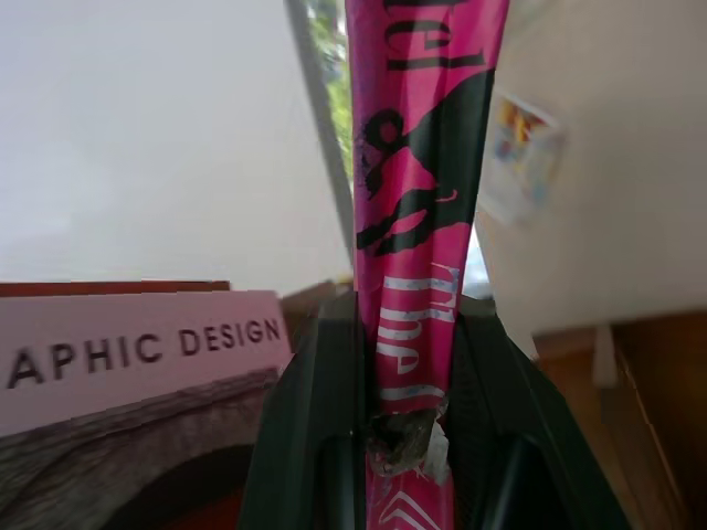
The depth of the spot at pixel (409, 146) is 6.4 centimeters.
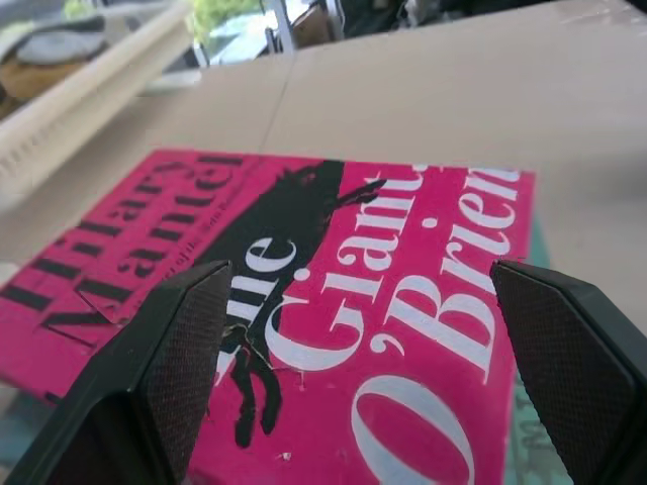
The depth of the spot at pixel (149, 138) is 41.4 centimeters.
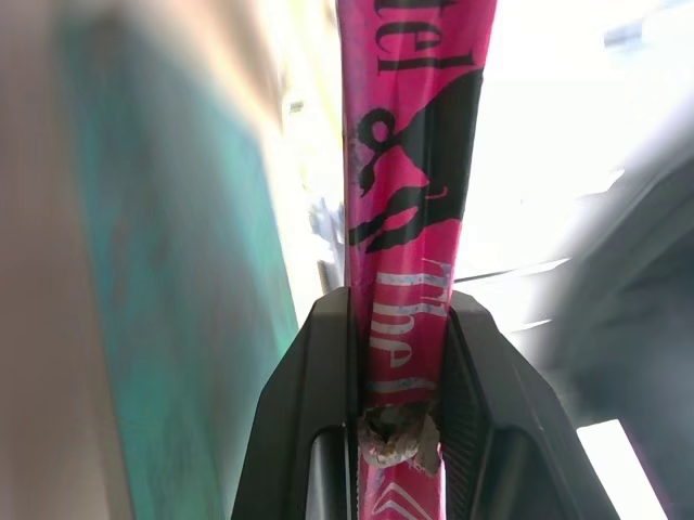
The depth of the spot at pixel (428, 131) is 6.1 centimeters.
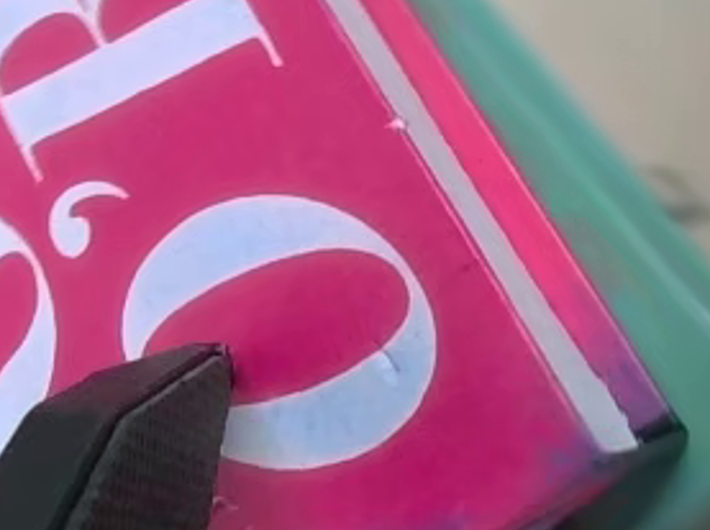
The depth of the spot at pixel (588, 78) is 13.1 centimeters.
